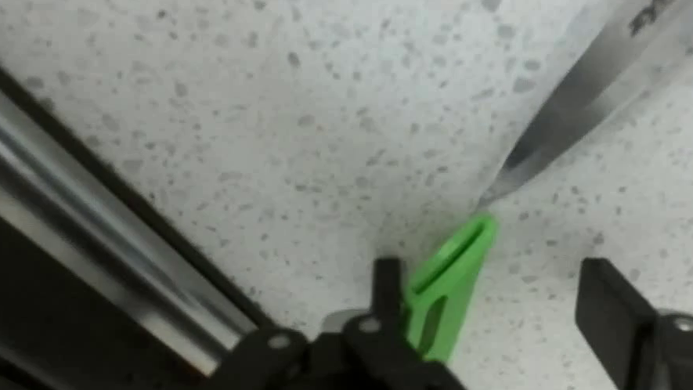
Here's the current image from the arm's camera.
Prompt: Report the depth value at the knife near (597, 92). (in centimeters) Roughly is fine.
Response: 13 cm

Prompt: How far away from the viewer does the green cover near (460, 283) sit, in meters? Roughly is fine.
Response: 0.16 m

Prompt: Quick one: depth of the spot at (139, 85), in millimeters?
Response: 134 mm

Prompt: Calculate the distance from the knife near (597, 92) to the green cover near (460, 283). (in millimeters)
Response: 60 mm

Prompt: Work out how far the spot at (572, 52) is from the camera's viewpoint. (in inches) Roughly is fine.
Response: 5 in

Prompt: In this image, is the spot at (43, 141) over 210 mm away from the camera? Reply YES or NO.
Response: NO

